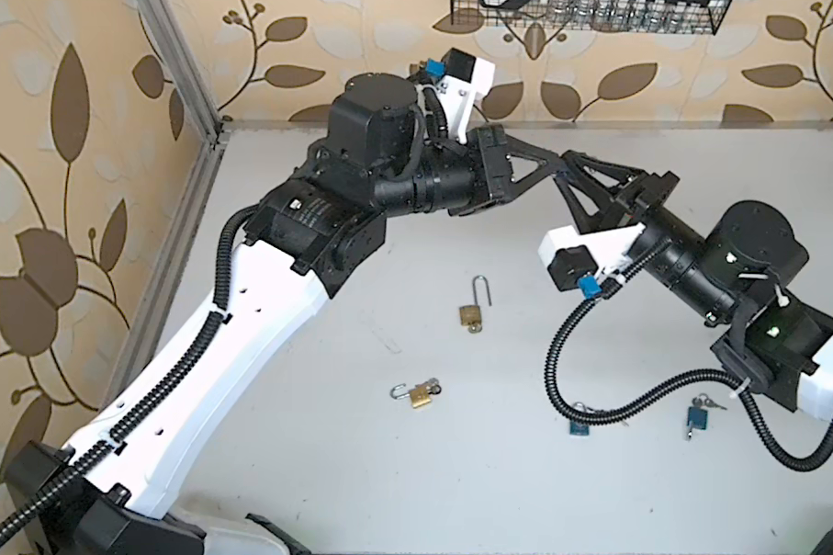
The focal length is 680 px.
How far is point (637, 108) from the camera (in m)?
1.230
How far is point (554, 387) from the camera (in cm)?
55.2
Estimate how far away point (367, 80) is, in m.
0.521
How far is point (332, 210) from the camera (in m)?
0.501
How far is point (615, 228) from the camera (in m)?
0.595
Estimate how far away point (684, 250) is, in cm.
59.5
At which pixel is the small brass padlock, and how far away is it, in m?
(420, 394), 0.906 m
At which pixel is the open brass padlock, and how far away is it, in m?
(470, 316), 0.984 m
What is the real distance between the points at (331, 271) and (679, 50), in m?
0.833
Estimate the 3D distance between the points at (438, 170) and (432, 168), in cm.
0.6
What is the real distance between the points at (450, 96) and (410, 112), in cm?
10.5
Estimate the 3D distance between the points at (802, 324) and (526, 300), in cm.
49.4
